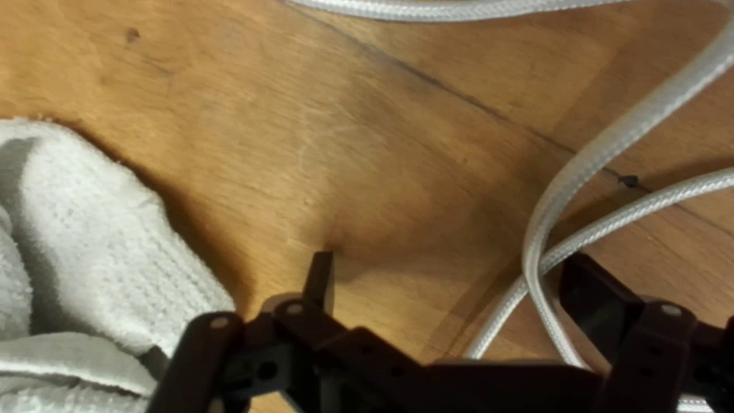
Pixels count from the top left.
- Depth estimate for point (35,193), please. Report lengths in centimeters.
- roughly 16.9 centimeters
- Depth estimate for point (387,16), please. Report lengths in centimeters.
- roughly 13.7 centimeters
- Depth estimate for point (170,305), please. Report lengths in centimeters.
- roughly 14.8 centimeters
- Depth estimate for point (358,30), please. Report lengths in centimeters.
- roughly 14.0 centimeters
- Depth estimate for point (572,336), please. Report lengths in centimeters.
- roughly 16.7 centimeters
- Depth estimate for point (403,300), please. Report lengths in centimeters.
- roughly 16.9 centimeters
